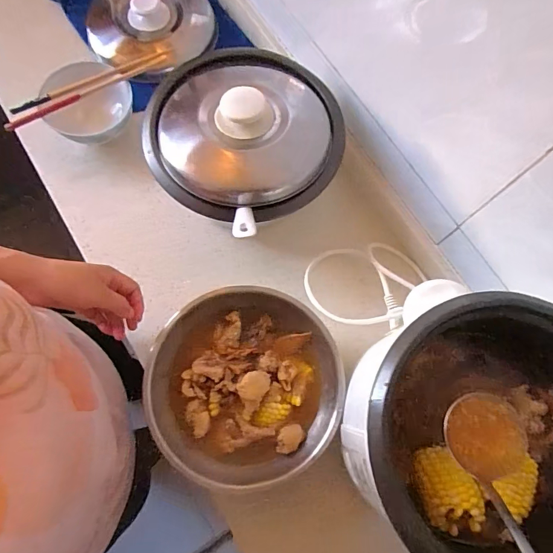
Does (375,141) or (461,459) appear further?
(375,141)

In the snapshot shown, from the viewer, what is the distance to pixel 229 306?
1.665 feet

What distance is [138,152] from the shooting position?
0.60m

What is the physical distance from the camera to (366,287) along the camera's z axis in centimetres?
56.8

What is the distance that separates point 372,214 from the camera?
0.59 metres

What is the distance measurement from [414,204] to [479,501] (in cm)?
34.3

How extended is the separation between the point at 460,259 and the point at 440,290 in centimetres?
13.8

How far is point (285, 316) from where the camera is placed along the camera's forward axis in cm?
51.9

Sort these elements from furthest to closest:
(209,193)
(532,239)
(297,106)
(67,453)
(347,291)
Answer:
(347,291) → (297,106) → (209,193) → (532,239) → (67,453)

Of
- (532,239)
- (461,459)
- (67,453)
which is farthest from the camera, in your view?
(532,239)

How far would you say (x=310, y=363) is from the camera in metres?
0.50

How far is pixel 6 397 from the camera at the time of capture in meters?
0.23

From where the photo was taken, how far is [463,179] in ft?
1.42

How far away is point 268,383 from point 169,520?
96.2cm

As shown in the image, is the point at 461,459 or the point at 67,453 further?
the point at 461,459

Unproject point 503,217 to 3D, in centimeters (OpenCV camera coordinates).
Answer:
(22.8, -6.0, 40.4)

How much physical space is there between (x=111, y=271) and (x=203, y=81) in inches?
10.93

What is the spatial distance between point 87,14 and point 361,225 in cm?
58.6

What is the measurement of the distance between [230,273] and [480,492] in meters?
0.38

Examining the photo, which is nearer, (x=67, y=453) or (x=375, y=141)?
(x=67, y=453)

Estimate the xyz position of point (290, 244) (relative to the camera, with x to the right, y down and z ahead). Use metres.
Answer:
(0.021, -0.047, 0.588)

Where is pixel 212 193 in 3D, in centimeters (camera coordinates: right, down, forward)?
(-7.2, -9.3, 45.1)

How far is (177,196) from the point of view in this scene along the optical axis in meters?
0.47
